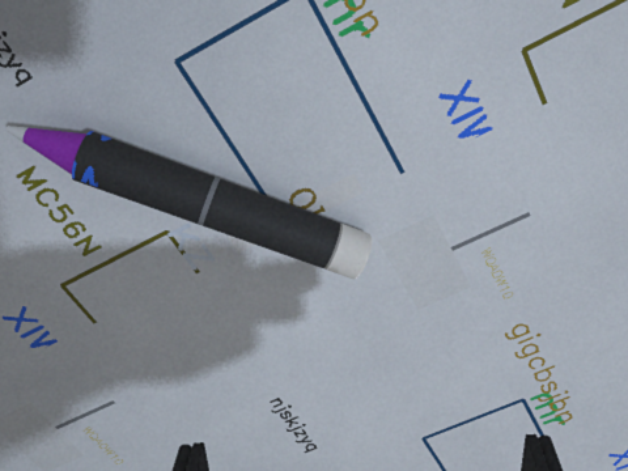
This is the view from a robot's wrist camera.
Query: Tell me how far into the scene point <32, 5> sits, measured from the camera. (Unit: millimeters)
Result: 218
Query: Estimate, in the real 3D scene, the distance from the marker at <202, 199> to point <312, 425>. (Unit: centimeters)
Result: 13.1
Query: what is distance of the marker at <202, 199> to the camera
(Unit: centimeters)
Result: 22.9
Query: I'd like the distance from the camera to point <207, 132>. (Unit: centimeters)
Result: 23.6
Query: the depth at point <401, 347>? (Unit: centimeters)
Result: 27.8
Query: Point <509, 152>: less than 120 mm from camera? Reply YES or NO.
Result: NO
